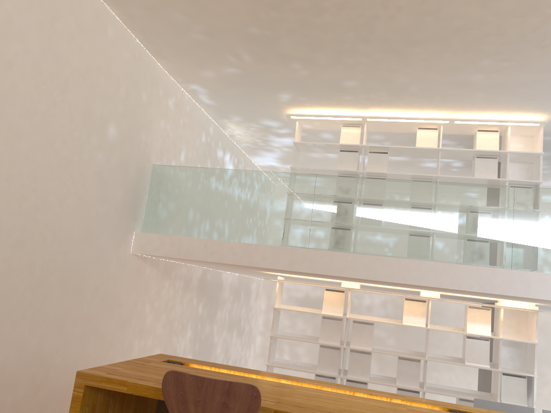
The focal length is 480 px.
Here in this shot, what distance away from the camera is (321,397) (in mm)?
2088

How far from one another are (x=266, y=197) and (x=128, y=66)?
1.85 m

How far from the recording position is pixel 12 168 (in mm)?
3375

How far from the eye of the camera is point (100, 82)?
426 cm

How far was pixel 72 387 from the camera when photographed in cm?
420

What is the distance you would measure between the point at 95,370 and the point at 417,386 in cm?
414

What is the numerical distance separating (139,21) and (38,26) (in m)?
1.13

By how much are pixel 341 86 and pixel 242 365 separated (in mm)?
5975

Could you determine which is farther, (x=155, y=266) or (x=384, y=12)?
(x=155, y=266)

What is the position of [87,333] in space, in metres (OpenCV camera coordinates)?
(-1.72, 1.16, 4.35)

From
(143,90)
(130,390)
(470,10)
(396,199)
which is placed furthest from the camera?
(143,90)

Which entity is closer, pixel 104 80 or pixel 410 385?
pixel 104 80

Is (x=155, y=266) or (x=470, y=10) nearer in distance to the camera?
(x=470, y=10)

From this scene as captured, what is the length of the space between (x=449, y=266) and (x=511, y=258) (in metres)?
0.56

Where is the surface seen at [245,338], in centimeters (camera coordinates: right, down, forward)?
(-58, 252, 911)

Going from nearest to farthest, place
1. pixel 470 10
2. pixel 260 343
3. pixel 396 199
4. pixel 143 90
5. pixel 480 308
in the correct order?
pixel 470 10
pixel 396 199
pixel 143 90
pixel 480 308
pixel 260 343

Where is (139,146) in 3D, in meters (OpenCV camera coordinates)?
(-1.42, -0.62, 4.96)

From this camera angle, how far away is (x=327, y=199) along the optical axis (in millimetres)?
4695

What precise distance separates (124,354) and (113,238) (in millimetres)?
1285

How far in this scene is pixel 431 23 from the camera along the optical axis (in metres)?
3.95

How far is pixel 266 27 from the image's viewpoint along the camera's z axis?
4319mm

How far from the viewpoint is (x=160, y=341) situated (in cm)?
576

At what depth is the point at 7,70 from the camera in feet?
10.7
